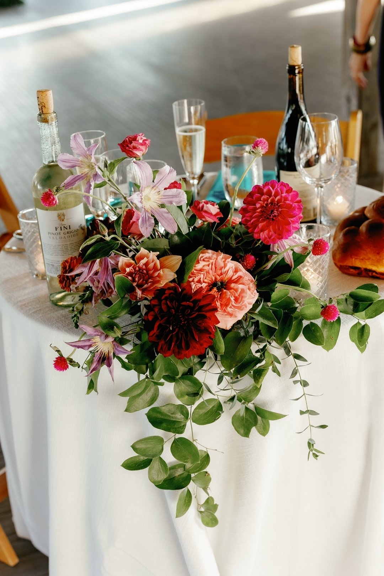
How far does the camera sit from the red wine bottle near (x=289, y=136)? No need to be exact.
166 cm
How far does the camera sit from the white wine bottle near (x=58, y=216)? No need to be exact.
133 cm
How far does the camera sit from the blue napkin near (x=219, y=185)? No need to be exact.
177 cm
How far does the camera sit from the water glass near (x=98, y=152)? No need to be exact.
161 cm
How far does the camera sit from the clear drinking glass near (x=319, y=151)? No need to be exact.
151 cm
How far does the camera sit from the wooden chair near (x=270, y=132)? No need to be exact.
213 cm
